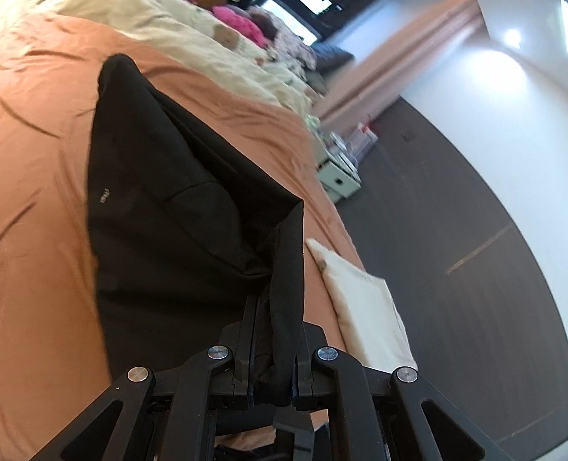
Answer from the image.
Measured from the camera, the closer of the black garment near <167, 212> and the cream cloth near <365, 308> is the black garment.
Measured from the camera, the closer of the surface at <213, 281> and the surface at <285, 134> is the surface at <213, 281>.
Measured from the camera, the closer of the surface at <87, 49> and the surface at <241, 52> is the surface at <87, 49>.
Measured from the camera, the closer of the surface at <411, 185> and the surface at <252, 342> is the surface at <252, 342>.
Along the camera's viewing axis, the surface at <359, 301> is 61.9cm out.
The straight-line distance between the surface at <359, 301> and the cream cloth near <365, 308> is 2.6cm.
